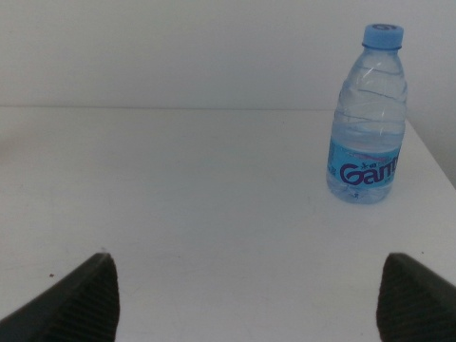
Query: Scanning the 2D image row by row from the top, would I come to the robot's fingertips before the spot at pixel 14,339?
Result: yes
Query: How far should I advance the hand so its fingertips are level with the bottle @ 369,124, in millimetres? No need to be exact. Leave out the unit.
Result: 282
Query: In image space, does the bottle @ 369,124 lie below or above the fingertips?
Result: above
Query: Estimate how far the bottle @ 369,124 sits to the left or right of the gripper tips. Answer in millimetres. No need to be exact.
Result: 123 right
